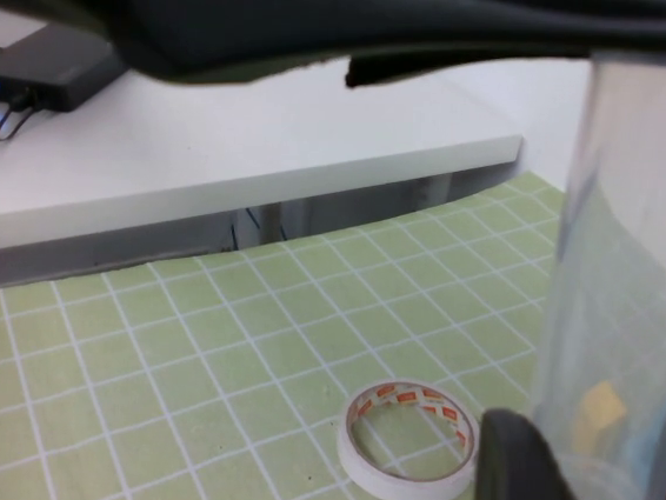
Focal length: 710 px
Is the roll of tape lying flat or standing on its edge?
It is lying flat.
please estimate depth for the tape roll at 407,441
0.459 meters
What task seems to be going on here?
The gripper seems to be moving in to pick up or handle something on the green grid surface.
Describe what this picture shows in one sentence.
A close-up gripper view looks over a green surface with a white grid, where a roll of tape lies in front of a white tabletop with a black device on it.
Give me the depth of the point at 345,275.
0.597 meters
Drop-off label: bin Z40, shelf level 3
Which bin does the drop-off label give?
Bin Z40
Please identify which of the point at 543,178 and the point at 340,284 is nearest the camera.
the point at 340,284
